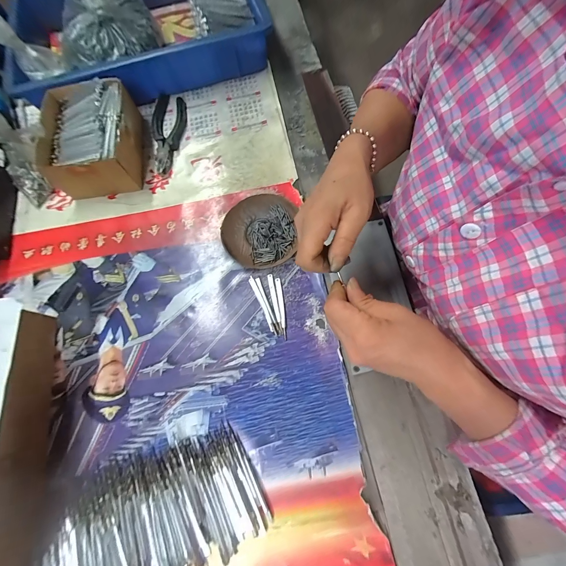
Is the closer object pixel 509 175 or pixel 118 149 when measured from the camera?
pixel 509 175

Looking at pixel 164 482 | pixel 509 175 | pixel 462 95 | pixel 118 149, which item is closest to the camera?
pixel 509 175

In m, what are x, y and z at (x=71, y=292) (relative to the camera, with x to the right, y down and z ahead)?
(-0.305, 0.014, 0.392)

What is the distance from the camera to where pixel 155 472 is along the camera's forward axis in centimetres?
30.8

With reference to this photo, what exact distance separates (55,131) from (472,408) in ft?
2.075

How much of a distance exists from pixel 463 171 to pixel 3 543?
1.774ft

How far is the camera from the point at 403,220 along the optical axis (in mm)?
311

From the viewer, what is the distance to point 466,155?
0.226 meters

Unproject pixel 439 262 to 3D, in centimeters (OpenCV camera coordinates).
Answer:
(15.4, -2.0, 26.7)

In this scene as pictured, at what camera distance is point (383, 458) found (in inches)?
12.34

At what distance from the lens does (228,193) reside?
0.429 m

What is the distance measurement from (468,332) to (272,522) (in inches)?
11.35

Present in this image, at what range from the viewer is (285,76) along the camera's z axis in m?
0.496

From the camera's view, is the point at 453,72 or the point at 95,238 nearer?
the point at 453,72

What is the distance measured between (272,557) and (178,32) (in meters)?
0.878

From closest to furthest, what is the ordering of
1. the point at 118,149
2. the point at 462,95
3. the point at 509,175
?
the point at 509,175 → the point at 462,95 → the point at 118,149

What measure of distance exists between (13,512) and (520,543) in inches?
26.09

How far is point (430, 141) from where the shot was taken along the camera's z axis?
0.887 ft

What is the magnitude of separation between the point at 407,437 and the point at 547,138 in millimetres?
309

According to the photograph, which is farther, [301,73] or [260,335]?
[301,73]

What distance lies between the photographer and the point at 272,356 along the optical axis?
355 millimetres

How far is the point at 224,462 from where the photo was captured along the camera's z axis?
313 millimetres

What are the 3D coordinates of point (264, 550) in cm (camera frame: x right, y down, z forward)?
(-2.0, 28.9, 29.3)
